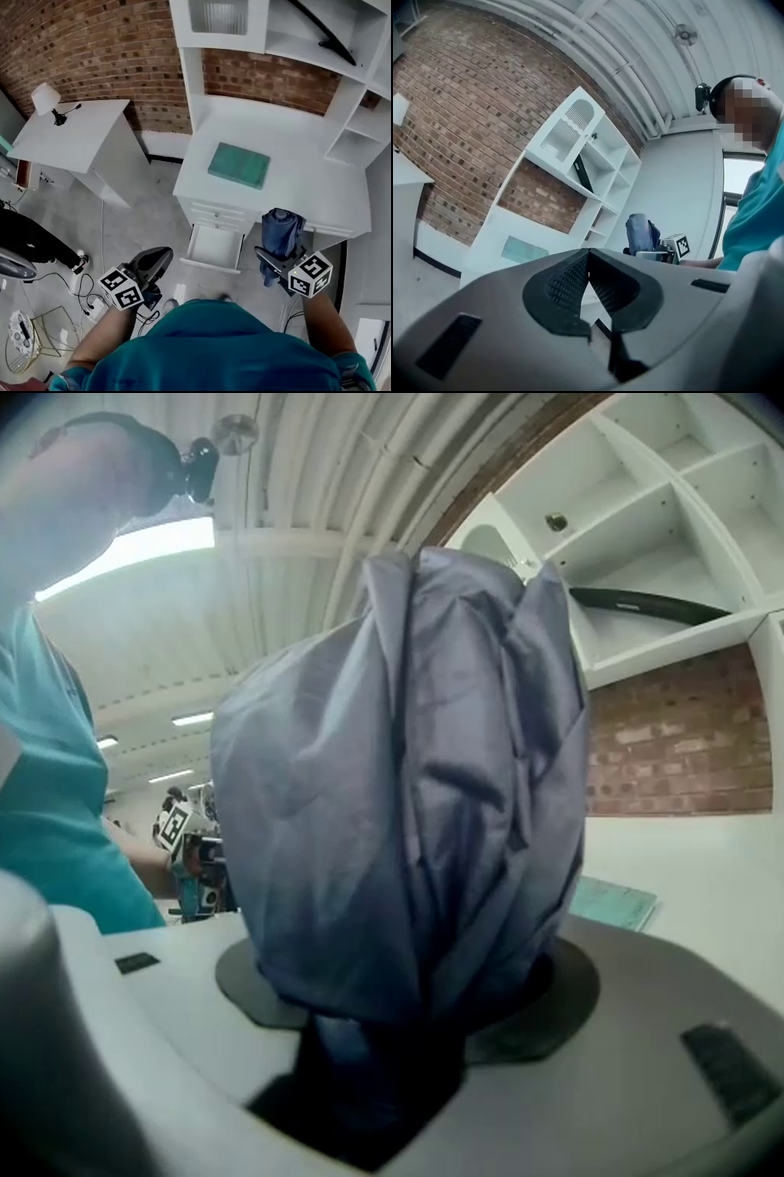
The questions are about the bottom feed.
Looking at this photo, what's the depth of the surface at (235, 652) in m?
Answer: 2.09
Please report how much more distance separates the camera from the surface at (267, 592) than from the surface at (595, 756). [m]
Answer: 0.85
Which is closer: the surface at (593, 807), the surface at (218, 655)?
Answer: surface at (593, 807)
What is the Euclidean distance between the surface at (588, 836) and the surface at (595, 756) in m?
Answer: 0.27
